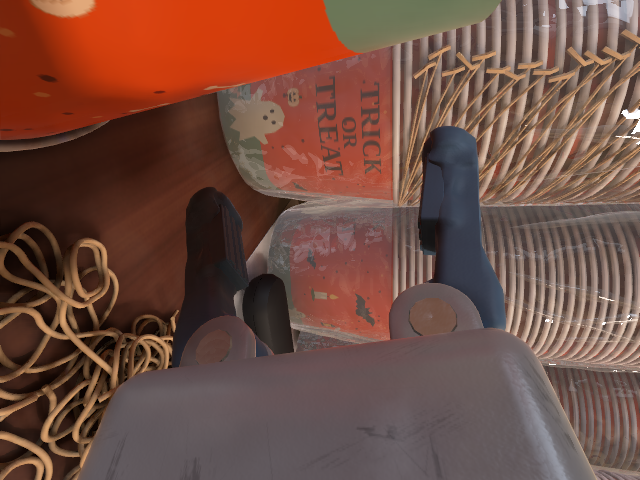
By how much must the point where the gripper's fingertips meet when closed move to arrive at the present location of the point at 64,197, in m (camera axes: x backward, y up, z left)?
(-0.013, -0.004, 0.111)

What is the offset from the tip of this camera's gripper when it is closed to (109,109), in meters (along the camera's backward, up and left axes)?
(0.038, 0.012, 0.057)

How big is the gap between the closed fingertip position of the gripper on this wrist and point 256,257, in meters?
0.211

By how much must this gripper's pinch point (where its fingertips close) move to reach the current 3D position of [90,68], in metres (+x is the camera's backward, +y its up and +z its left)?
(0.061, 0.010, 0.045)

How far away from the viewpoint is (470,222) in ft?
0.260

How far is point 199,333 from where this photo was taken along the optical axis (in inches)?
3.09

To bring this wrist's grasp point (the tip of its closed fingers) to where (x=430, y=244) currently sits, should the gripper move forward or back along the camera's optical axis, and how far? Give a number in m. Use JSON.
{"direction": "back", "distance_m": 0.031}

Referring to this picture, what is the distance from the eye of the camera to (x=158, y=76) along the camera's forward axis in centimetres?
6.6

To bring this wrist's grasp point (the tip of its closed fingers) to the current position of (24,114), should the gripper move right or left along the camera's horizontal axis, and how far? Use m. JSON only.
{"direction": "left", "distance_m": 0.073}

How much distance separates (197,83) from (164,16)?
0.025 metres

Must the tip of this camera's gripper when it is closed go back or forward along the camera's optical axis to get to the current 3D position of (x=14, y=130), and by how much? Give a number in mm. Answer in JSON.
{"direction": "back", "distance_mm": 34}

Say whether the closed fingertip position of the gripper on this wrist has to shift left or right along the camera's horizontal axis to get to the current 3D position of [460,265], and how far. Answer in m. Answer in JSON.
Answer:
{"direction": "right", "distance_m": 0.031}

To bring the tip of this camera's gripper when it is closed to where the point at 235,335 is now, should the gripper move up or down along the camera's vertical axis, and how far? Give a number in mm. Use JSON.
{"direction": "down", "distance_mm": 45}

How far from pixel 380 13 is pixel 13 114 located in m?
0.087

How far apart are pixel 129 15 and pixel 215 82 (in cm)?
2.8

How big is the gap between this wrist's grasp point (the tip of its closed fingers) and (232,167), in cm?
17.2

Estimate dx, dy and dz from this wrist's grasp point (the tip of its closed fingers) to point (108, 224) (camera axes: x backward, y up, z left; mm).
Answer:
(-34, -15, 106)

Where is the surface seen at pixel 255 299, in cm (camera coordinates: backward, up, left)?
(-27.5, -5.2, 5.7)

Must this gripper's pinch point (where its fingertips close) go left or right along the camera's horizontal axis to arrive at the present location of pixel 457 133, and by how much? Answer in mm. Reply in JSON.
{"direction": "right", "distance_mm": 41}

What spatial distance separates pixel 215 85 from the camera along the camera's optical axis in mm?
78
